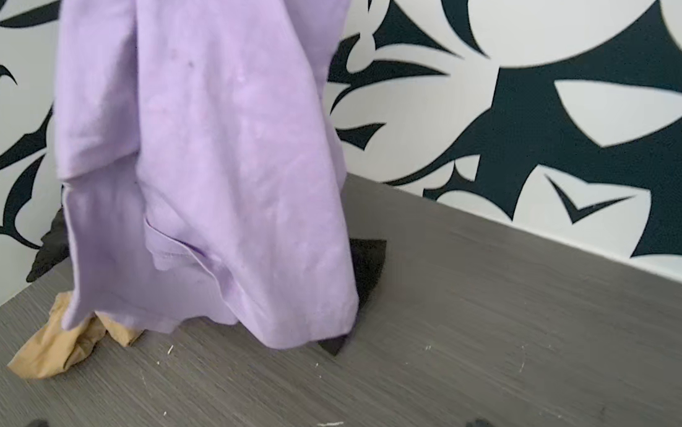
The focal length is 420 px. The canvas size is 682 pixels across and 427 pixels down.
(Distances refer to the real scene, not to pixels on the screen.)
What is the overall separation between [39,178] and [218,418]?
0.43 metres

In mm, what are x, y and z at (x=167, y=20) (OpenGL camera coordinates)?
(-86, 89, -189)

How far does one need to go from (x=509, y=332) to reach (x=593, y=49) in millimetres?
278

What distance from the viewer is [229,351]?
1.437ft

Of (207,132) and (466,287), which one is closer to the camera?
(207,132)

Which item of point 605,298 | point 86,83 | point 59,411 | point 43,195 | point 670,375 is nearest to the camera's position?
point 86,83

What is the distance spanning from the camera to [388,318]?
0.47 m

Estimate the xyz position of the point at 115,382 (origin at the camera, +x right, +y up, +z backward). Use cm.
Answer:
(-24.0, -16.8, -40.7)

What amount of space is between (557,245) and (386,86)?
0.922 ft

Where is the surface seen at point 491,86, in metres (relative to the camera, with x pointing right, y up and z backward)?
(0.170, 0.142, -0.534)

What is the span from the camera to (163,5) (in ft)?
0.61

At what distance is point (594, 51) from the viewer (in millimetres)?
470

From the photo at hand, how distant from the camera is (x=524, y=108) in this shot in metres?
0.53

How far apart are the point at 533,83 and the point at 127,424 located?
54.7 cm

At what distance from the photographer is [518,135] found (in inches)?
21.67

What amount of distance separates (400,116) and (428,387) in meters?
0.34

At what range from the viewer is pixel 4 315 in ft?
1.53

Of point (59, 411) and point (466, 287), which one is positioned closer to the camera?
point (59, 411)

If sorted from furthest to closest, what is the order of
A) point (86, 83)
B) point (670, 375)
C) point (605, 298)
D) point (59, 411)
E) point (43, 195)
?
point (43, 195) → point (605, 298) → point (670, 375) → point (59, 411) → point (86, 83)

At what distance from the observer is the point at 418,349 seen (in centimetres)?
44.7

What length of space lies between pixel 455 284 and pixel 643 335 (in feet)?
0.55

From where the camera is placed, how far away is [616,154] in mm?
512

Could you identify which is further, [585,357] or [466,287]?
[466,287]
